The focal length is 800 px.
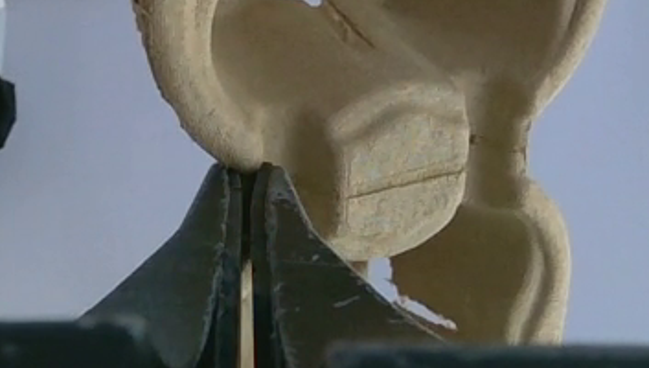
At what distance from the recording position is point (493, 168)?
17.6cm

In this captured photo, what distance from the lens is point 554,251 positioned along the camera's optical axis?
7.18 inches

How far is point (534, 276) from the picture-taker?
0.18 metres

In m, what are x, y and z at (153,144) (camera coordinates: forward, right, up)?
(0.981, -0.214, 0.050)

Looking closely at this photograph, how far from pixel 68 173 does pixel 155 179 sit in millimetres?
109

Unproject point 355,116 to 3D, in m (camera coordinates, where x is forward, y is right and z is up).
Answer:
(0.149, 0.006, 0.013)

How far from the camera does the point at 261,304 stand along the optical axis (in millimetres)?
86

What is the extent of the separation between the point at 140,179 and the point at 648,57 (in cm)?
63.0

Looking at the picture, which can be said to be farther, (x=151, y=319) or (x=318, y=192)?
(x=318, y=192)

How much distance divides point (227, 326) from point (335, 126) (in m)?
0.07

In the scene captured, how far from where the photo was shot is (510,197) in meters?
0.18

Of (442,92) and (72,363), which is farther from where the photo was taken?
(442,92)

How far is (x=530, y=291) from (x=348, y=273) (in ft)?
0.32

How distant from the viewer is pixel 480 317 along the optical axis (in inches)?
7.34

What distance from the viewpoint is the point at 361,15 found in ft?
0.56

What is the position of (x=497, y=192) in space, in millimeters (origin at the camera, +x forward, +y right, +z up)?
(177, 37, -1)

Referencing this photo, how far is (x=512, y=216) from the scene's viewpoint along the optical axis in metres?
0.18

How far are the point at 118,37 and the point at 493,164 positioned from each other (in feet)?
2.96

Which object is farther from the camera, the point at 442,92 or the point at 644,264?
the point at 644,264

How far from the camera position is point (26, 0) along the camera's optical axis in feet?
3.31

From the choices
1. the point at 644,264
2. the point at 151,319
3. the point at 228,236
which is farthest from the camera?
the point at 644,264

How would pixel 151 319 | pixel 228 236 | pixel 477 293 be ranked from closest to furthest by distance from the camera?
pixel 151 319
pixel 228 236
pixel 477 293

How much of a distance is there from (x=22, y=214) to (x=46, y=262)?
0.221 ft
